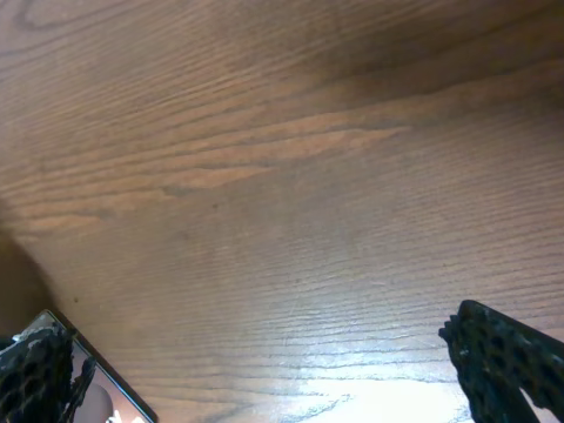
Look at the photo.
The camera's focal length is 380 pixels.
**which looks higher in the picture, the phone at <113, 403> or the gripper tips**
the gripper tips

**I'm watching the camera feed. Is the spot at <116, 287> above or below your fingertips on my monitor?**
above

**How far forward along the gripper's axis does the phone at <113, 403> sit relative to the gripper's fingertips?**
around 17.0 centimeters

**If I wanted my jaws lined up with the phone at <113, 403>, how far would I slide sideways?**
left by 12.4 centimeters

